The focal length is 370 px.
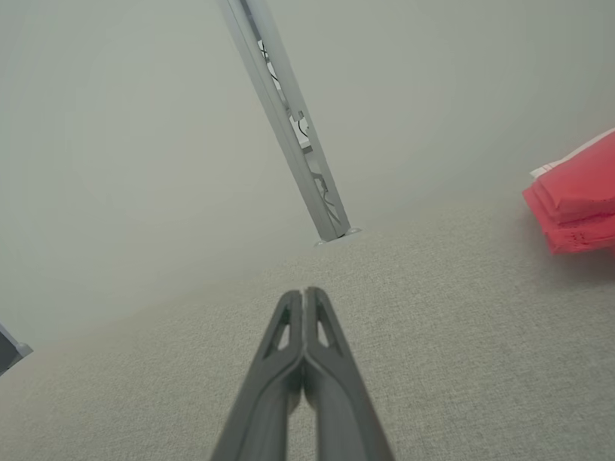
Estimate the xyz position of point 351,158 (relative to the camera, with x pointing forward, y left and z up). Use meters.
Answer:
(0.751, -0.086, 0.140)

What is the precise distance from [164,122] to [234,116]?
141 mm

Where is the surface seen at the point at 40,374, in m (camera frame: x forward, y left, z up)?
(0.474, 0.365, -0.196)

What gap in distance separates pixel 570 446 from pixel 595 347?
0.064m

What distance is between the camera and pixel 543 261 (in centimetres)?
28.3

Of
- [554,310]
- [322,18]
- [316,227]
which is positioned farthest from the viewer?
[316,227]

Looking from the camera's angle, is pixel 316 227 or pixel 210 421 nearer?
pixel 210 421

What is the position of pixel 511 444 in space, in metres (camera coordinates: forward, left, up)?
(0.175, -0.102, -0.106)

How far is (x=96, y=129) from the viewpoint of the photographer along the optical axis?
76.2cm

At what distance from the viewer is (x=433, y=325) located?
0.263 metres

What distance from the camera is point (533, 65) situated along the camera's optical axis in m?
0.651

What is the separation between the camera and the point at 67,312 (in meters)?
0.967

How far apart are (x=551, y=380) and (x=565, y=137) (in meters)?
0.645

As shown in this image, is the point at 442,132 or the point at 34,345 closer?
the point at 442,132

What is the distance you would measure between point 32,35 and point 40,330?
75.4 cm

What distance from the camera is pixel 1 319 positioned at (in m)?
0.995

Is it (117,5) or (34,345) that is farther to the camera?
(34,345)

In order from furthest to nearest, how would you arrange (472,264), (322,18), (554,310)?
(322,18), (472,264), (554,310)

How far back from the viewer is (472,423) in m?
0.190

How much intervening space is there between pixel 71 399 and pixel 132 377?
0.265 ft

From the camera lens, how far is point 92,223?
0.848 meters

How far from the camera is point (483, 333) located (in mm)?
239

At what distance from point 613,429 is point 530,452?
0.039 meters
